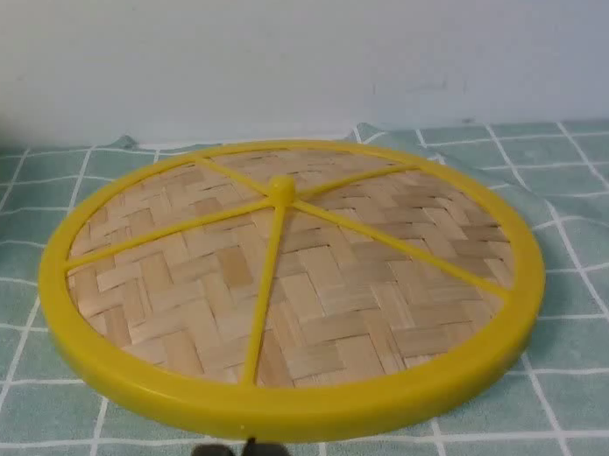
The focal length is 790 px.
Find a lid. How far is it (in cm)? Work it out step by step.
Position in the image: (293, 284)
Edges: (39, 291), (542, 291)
Span in pixels = 542 − 39 = 503 px
Actual span ≈ 22.7 cm
Depth = focal length × actual span / span in pixels = 790 × 22.7 / 503 = 35.7 cm
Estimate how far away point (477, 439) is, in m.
0.31
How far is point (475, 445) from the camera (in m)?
0.31
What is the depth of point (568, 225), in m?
0.41
